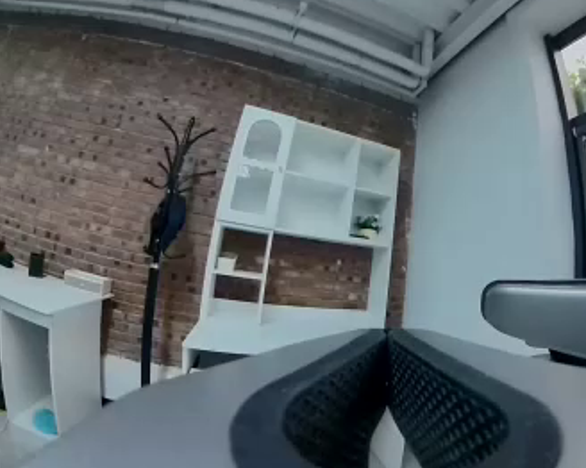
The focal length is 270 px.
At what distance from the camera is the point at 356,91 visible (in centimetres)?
204.5

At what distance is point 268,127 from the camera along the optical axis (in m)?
1.580

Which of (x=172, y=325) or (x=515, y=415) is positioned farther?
(x=172, y=325)

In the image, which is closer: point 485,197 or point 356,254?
point 485,197

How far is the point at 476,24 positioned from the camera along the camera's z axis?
3.942 ft

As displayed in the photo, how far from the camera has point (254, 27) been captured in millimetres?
1649

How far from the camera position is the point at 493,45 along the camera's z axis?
1175 mm

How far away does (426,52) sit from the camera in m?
1.618

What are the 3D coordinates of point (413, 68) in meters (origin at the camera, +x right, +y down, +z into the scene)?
(0.821, -1.219, 1.614)

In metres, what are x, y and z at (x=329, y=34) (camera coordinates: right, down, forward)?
(0.169, -1.340, 1.551)

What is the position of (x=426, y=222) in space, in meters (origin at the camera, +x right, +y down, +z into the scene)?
(0.956, -0.069, 1.808)

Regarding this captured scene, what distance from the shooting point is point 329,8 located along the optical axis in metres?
1.726

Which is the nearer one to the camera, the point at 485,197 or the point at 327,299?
the point at 485,197

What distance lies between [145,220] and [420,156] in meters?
2.063

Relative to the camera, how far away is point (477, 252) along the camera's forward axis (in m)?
1.280

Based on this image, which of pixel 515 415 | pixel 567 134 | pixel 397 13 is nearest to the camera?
pixel 515 415

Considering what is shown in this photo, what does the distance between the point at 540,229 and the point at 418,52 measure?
1.787 meters

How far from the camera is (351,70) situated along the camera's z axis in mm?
1868

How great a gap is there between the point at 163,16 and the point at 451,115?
227.8 cm

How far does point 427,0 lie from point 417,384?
2341 millimetres

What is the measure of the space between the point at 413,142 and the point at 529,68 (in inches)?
46.98

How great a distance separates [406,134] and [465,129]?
2.188 feet

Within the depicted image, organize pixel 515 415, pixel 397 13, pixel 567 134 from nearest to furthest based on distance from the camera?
pixel 515 415
pixel 567 134
pixel 397 13
